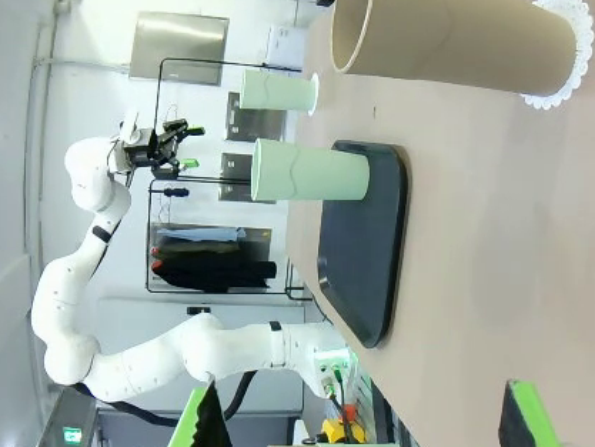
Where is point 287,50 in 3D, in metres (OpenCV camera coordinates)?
(-0.109, -1.509, 4.373)

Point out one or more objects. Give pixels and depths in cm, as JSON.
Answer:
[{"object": "brown cup", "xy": [450, 36], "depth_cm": 29.0}]

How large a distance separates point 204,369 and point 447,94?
81.6cm

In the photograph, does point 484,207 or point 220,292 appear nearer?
point 484,207

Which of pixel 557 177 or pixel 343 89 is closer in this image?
pixel 557 177

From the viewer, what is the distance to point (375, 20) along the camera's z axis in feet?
0.902

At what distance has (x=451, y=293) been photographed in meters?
0.478

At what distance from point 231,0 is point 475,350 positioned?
4.435 m

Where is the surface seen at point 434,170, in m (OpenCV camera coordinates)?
(0.144, -0.057, 0.531)

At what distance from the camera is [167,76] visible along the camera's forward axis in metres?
4.254

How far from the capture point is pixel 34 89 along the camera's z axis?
3769mm

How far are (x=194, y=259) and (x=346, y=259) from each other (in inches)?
150.24

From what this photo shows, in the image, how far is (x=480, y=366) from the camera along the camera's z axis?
417 mm

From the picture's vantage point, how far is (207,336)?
1.094 metres

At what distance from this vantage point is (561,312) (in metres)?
0.319

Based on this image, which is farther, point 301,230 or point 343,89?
point 301,230

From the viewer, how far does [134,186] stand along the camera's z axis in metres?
4.393

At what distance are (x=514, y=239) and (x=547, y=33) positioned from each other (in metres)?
0.162
